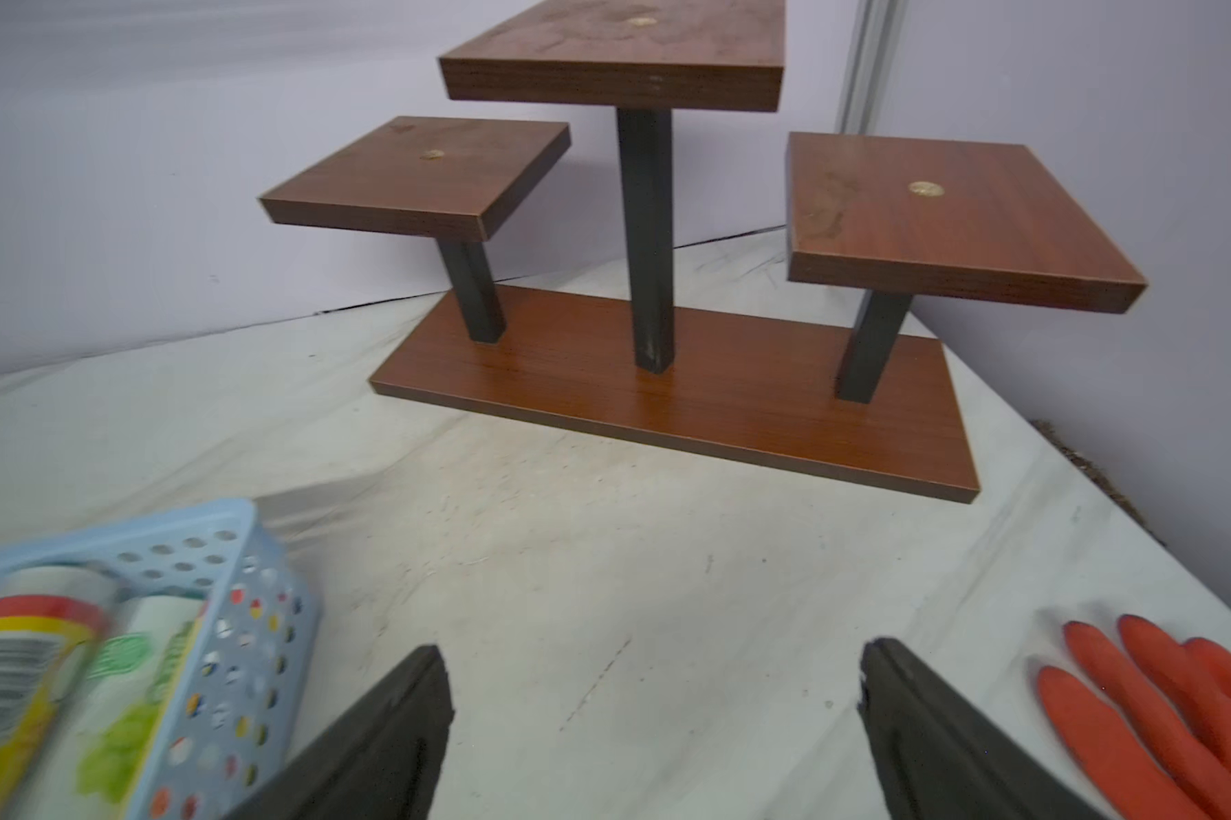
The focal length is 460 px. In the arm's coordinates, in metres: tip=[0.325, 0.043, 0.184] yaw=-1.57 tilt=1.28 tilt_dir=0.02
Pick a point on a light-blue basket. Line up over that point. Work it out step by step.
Light-blue basket: at (198, 551)
Spot straight below the gripper: (674, 814)
Gap right in the picture ≈ -0.248 m
Gap up in the picture ≈ 0.092 m
Picture right, in the arm's axes = (cos(yaw), sin(yaw)) = (cos(-1.57), sin(-1.57)) = (0.001, -1.000)
Picture up, in the arm's axes = (-sin(yaw), cos(yaw)) = (1.000, 0.001)
Move = gap right × picture right + gap up × picture up = -0.248 × (0.001, -1.000) + 0.092 × (1.000, 0.001) = (0.092, 0.248) m
New position = tip + move = (0.325, 0.043) + (0.092, 0.248) = (0.417, 0.291) m
Length of the move = √(0.092² + 0.248²) = 0.265 m
Lined up before the move (within 0.02 m)? 0.265 ≥ 0.02, so no
